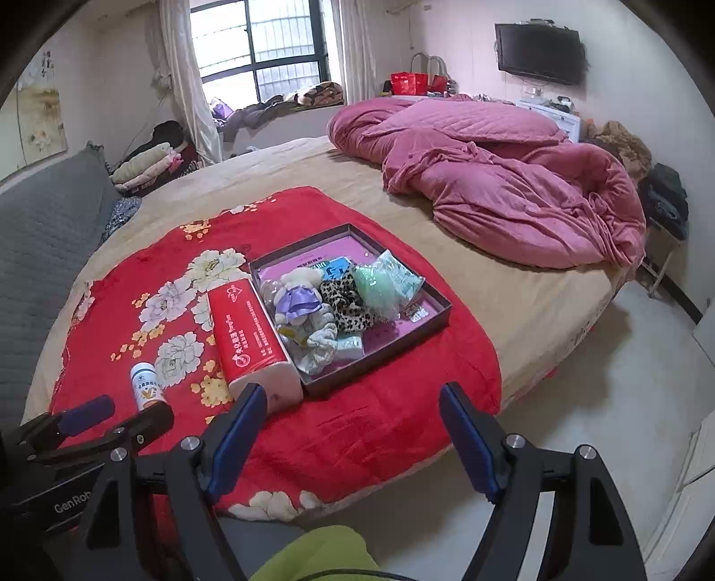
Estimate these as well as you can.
Please estimate how far the leopard scrunchie near (346,304) lies from the red floral blanket near (358,416).
A. 14.4 centimetres
B. 7.3 centimetres
A

From the camera, how far is the dark shallow tray near (440,304)?
A. 39.1 centimetres
B. 12.2 centimetres
C. 6.8 centimetres
D. 21.8 centimetres
A

From where this photo was taken, how far away is the white bottle near (148,389)?
A. 8.9 centimetres
B. 30.3 centimetres
C. 55.9 centimetres
D. 16.4 centimetres
B

